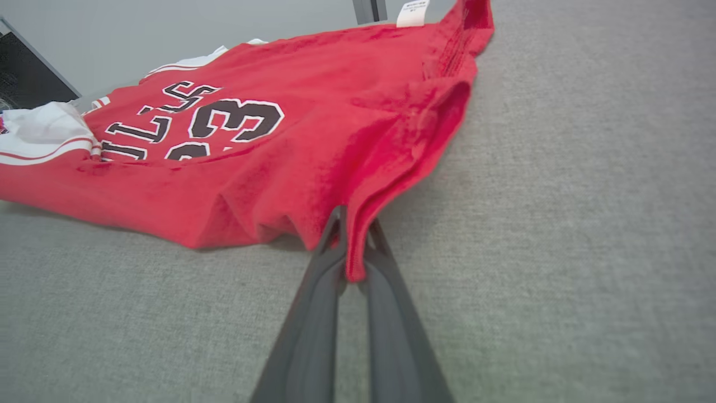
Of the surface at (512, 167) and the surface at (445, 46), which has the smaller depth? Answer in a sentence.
The surface at (512, 167) sits closer.
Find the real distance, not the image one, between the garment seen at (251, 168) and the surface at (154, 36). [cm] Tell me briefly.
Somewhere around 80.8 cm.
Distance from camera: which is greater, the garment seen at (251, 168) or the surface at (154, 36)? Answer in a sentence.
The surface at (154, 36) is the farther one.
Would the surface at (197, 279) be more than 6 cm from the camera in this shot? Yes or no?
yes
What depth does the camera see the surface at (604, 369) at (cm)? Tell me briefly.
Roughly 8.3 cm from the viewpoint.
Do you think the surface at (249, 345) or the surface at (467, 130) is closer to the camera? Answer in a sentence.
That would be the surface at (249, 345).
